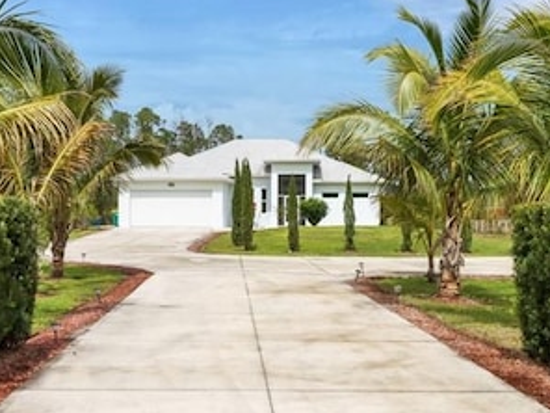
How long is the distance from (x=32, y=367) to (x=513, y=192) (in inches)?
339

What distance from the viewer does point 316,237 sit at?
31.0 meters

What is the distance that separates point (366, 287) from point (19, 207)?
8.92m

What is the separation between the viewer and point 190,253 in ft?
81.9

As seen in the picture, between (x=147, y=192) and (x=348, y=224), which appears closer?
(x=348, y=224)

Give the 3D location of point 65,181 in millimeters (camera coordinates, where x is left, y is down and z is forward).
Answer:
(4465, -526, 14948)

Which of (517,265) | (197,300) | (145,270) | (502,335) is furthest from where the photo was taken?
(145,270)

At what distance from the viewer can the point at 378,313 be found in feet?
36.0

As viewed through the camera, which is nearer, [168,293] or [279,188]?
[168,293]

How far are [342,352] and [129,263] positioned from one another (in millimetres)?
14241

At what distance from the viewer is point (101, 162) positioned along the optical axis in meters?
16.6

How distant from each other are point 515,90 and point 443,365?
11.9 ft

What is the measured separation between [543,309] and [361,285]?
27.6 ft

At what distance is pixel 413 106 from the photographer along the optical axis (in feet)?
40.4

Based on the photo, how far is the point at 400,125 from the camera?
1244cm

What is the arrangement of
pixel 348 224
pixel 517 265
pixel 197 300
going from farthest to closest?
pixel 348 224
pixel 197 300
pixel 517 265

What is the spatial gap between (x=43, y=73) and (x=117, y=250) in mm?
17647

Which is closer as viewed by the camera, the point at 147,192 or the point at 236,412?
the point at 236,412

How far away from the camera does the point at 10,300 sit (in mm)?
7062

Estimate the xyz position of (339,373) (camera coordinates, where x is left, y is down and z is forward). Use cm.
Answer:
(-62, 163, 684)

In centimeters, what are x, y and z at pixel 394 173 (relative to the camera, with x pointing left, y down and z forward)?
(-223, -59, 1335)

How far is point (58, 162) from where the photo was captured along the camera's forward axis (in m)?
13.3

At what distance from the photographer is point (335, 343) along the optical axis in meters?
8.40
